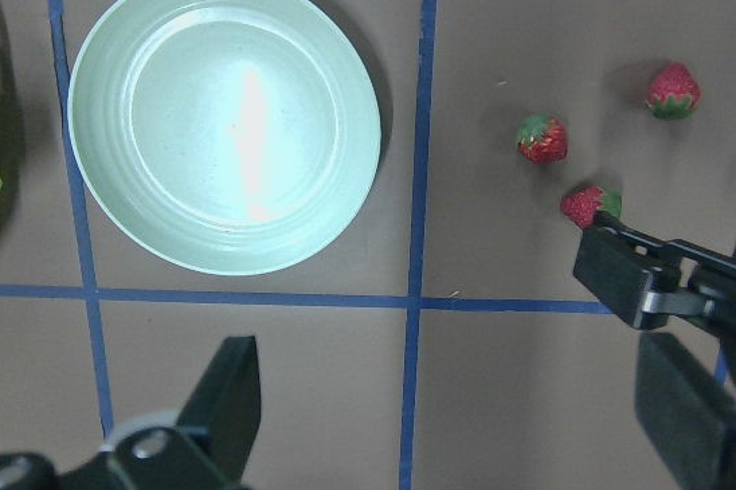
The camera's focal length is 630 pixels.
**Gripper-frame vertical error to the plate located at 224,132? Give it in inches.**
Up: 1.0 in

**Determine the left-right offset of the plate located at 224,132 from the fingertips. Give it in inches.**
Left: 5.4 in

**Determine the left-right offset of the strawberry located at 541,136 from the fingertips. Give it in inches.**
Right: 2.8 in

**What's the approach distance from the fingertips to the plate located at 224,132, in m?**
About 0.270 m

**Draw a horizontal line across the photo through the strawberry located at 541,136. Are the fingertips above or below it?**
Below

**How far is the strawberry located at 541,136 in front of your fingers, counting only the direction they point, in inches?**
About 10.0 in

